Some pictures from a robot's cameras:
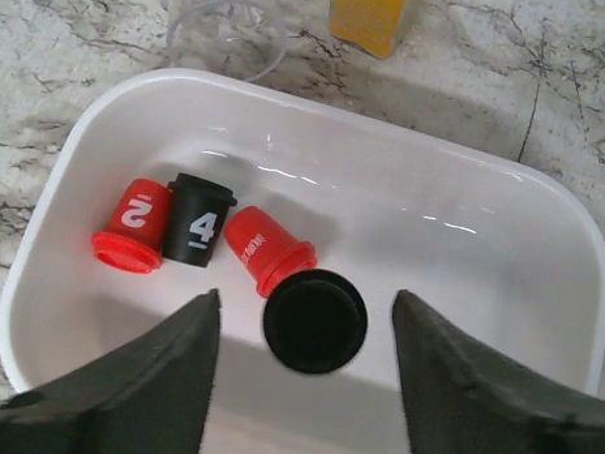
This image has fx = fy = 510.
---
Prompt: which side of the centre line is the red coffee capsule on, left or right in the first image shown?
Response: Left

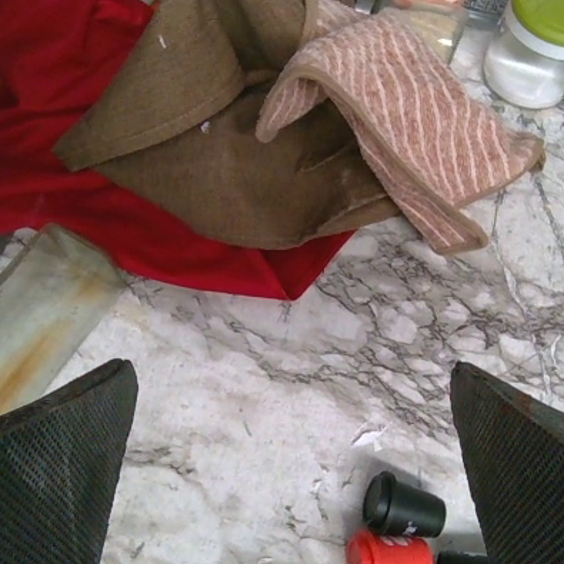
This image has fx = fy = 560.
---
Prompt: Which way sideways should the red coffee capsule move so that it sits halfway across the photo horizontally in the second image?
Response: Left

